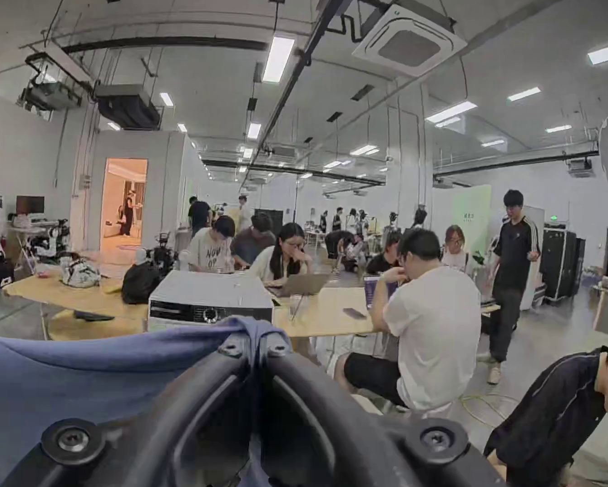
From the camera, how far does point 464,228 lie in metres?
4.343

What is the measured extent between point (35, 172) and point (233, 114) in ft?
20.258

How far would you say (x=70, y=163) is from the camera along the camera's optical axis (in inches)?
149.30

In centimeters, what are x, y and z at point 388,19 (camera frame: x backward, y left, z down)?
(-184.7, -97.5, -213.6)

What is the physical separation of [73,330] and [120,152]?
5365 mm

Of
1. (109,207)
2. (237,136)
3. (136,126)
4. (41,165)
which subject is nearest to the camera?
(41,165)

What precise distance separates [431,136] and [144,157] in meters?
7.261

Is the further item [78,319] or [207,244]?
[207,244]

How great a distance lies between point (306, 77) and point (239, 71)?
184.7cm

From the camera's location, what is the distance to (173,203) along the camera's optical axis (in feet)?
17.536

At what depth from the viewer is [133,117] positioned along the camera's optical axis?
4100mm

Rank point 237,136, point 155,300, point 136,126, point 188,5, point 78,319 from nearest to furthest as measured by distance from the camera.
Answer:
point 155,300 < point 78,319 < point 188,5 < point 136,126 < point 237,136

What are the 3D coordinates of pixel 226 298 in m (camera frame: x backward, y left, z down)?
(-1.171, 0.361, 0.268)

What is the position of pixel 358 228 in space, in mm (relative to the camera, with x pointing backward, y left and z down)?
(-6567, -1403, -355)

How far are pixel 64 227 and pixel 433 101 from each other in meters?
9.057

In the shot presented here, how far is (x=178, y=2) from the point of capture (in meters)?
2.682

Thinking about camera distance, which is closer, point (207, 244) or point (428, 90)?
point (207, 244)

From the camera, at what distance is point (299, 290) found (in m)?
1.622

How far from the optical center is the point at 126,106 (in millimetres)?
3665

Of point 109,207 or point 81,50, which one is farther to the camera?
point 109,207

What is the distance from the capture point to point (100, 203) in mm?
4717

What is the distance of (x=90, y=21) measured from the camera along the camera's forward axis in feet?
7.451

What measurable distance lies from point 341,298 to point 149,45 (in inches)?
160.64
